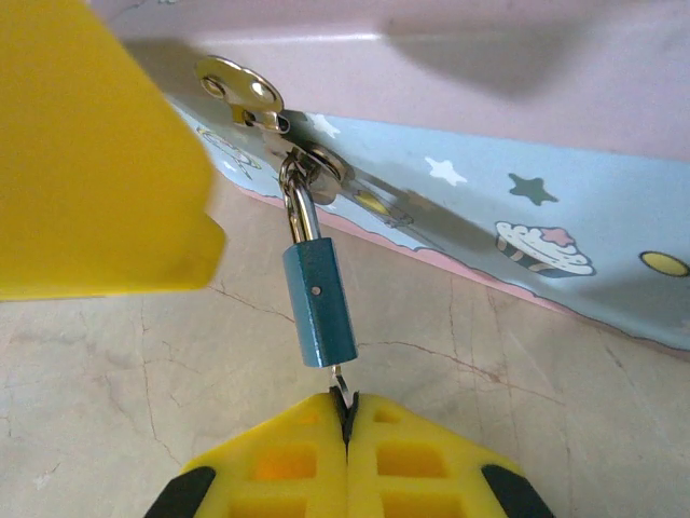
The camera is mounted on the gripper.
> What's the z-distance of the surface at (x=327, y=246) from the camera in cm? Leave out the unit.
8.3
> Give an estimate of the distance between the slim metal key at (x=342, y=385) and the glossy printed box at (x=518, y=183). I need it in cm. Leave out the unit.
5.7
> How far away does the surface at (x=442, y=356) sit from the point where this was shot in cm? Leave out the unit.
10.2
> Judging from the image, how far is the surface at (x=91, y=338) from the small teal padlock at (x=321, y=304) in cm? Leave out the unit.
14.4
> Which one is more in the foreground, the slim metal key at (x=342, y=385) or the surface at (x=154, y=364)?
slim metal key at (x=342, y=385)
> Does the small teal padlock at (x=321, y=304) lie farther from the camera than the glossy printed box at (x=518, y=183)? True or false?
true
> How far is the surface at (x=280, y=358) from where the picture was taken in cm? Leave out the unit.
12.5
